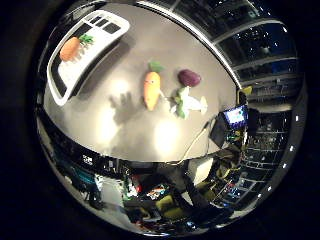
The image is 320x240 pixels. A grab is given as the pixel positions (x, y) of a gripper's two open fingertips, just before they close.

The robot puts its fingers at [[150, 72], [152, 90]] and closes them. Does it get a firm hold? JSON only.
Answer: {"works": false, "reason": "finger_hits_object"}

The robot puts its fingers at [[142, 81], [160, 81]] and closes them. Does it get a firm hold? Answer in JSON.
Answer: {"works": true}

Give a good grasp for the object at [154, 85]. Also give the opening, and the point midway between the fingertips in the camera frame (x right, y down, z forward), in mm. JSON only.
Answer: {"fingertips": [[141, 91], [160, 86]], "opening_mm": 88, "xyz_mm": [-77, -44, 305]}

